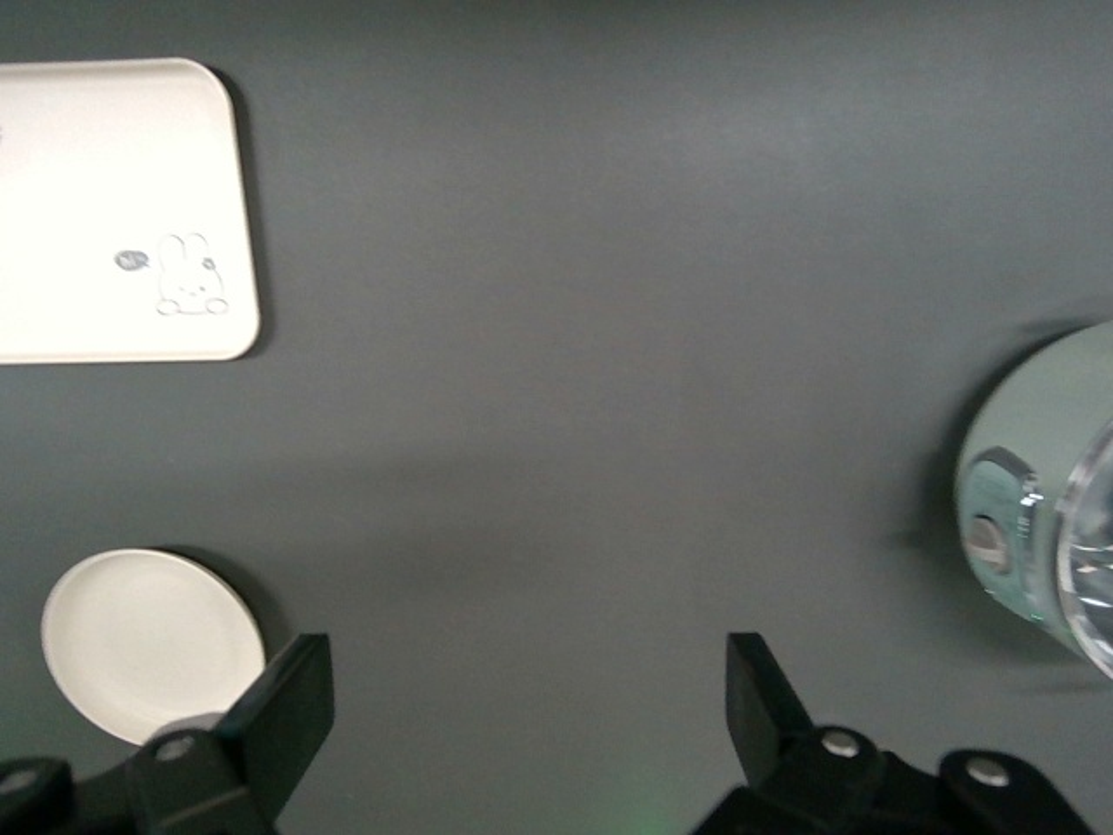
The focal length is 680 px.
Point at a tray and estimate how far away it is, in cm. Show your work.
Position in the image: (113, 209)
Endpoints: (125, 60), (130, 361)
Size in pixels = sqrt((130 - 125)^2 + (361 - 60)^2) = 301 px
Physical size ≈ 22.8 cm
Distance = focal length * physical size / size in pixels = 680 * 22.8 / 301 = 51.5 cm
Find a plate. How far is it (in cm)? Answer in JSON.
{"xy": [146, 641], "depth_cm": 61.7}
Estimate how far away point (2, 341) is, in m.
0.56
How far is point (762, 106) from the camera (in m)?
0.48
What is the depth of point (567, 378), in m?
0.54
